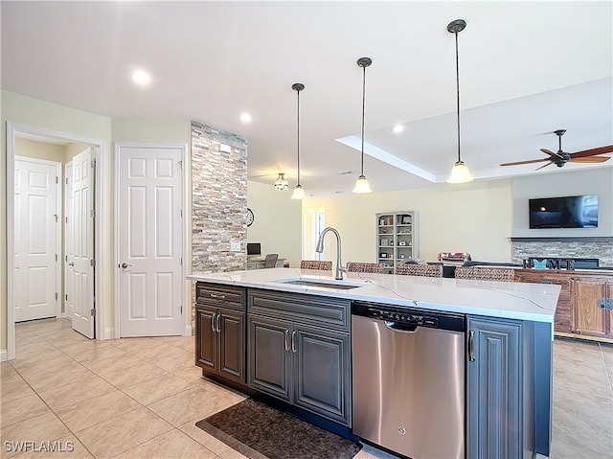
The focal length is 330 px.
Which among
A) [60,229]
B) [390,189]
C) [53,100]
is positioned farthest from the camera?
[390,189]

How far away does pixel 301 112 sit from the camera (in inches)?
151

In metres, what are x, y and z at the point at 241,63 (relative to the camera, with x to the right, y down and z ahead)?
(-0.54, -1.39, 2.76)

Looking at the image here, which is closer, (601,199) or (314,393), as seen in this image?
(314,393)

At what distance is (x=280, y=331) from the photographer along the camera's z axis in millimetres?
2273

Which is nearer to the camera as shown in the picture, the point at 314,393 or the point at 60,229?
the point at 314,393

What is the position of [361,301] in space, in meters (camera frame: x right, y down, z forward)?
(0.32, 0.42, 1.92)

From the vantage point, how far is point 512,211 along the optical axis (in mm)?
6816

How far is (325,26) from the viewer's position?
2262mm

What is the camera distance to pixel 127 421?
7.25 feet

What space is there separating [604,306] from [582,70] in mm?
2929

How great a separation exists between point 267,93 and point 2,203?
2.86m

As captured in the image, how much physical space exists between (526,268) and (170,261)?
4916 millimetres

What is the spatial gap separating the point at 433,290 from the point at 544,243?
5883 mm

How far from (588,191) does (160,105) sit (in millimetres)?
7274

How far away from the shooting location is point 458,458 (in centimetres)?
158

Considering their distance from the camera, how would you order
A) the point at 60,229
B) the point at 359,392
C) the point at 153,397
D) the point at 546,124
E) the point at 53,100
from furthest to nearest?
the point at 60,229, the point at 546,124, the point at 53,100, the point at 153,397, the point at 359,392

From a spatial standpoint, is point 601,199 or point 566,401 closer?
point 566,401

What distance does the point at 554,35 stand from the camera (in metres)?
2.35

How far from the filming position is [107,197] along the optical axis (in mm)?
3980

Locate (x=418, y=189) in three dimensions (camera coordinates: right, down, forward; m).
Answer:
(2.92, -1.05, 8.59)

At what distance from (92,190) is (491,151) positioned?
19.8 ft

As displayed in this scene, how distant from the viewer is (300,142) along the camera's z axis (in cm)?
499
